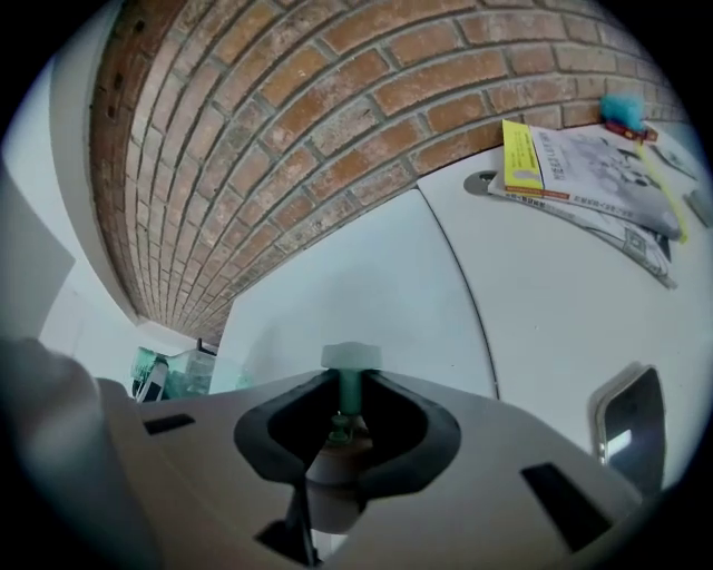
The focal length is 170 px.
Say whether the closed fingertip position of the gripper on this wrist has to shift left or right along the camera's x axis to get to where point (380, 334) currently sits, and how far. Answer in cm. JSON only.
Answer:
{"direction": "right", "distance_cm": 4.2}

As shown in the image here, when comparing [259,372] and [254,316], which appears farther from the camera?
[254,316]

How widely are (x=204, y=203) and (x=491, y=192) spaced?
556 millimetres

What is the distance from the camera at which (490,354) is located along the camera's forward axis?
0.121 meters

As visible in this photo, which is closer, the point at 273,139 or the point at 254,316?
the point at 273,139

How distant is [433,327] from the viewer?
167 millimetres

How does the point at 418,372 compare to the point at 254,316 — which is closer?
the point at 418,372

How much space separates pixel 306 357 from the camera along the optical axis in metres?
0.255

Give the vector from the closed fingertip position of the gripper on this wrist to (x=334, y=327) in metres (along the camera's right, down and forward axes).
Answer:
(-0.019, 0.005, 0.143)

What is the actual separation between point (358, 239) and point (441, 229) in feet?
0.504

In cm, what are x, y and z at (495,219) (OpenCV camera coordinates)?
(17.6, -8.5, 16.1)

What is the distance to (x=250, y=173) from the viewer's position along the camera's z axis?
259 mm

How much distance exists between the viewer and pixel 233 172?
25.1 centimetres

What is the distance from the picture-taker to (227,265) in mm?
488

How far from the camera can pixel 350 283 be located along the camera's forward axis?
274 millimetres

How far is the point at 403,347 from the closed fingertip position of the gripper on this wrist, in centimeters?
9.6

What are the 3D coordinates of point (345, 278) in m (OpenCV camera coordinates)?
(-0.010, -0.017, 0.285)

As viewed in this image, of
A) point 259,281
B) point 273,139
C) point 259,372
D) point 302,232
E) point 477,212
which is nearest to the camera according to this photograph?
point 477,212

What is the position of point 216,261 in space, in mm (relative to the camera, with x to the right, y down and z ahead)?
(-447, -94, 467)

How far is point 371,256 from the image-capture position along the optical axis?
273 mm

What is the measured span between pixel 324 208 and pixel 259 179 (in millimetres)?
147

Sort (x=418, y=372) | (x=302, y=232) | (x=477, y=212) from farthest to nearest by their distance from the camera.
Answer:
(x=302, y=232)
(x=477, y=212)
(x=418, y=372)

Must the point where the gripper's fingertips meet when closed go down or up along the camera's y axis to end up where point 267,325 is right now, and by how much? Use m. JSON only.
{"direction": "down", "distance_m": 0.035}

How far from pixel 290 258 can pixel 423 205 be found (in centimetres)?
37.1

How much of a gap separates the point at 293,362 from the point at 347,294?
0.489ft

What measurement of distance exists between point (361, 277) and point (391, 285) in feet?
0.187

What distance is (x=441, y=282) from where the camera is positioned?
7.20 inches
